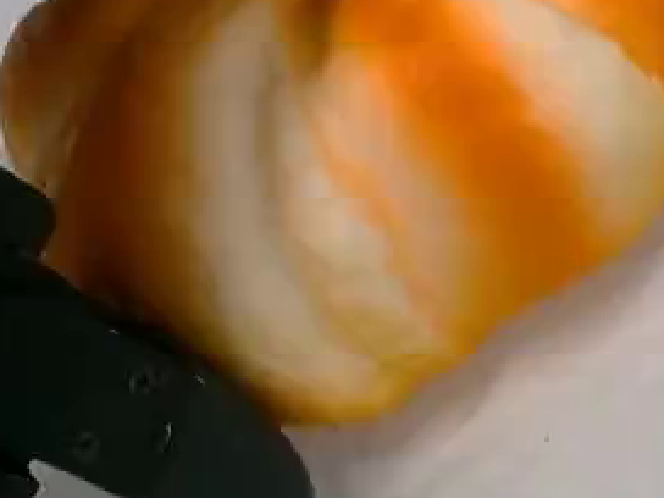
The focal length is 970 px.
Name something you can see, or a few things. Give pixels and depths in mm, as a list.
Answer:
- orange-and-white striped bread (418, 123): 111 mm

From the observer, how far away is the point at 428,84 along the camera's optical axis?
111mm

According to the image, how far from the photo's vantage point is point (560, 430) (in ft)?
0.436

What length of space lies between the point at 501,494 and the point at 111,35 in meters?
0.079

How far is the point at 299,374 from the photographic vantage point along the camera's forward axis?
116 mm

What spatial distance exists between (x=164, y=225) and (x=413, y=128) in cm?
3.1

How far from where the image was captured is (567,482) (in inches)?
5.12

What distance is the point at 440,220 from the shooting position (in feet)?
0.373

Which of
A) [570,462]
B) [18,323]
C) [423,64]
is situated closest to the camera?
[18,323]

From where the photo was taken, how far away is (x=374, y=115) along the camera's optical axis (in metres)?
0.110

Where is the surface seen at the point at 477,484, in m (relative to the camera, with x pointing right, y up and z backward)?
(0.019, -0.031, -0.134)

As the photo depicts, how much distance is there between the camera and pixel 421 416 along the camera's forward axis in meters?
0.140

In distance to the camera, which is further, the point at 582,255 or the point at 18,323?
the point at 582,255

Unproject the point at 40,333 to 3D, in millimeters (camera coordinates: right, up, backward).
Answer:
(-28, -8, -92)

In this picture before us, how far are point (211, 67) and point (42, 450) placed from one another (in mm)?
48

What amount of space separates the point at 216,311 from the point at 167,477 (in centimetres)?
2.0

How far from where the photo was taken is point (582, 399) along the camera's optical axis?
13.3cm

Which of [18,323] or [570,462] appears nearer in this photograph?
[18,323]
